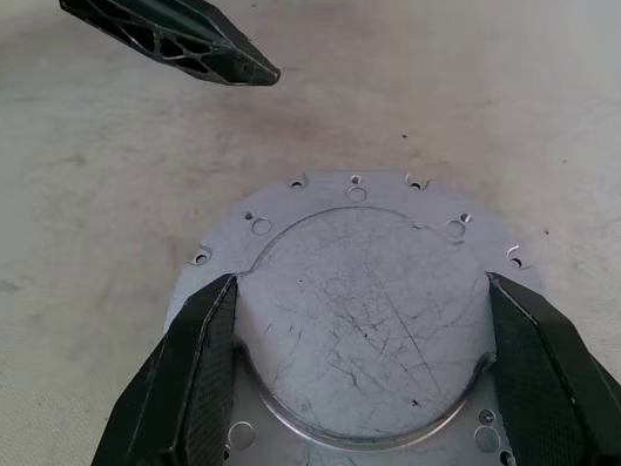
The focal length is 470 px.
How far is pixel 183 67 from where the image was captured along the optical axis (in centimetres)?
13.7

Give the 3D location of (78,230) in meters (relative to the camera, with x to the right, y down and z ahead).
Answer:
(-0.074, -0.001, 0.147)

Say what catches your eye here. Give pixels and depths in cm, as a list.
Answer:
- grey lid (360, 315): 9.7 cm

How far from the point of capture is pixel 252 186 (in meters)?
0.156

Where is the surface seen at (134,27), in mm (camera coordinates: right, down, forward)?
(-50, -59, 130)

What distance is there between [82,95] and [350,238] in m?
0.139

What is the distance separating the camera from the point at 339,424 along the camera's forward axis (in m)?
0.086

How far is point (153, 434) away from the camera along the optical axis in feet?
0.206

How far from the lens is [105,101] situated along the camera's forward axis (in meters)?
0.182

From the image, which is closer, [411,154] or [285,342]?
[285,342]

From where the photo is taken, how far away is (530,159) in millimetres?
156

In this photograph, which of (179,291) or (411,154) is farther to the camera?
(411,154)

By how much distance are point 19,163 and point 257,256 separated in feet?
0.374

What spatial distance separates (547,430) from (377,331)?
0.113ft

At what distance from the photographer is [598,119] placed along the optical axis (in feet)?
0.537

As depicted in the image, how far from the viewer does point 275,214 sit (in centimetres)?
11.5

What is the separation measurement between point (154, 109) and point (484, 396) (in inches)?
5.97

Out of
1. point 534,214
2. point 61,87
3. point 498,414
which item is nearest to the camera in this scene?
point 498,414
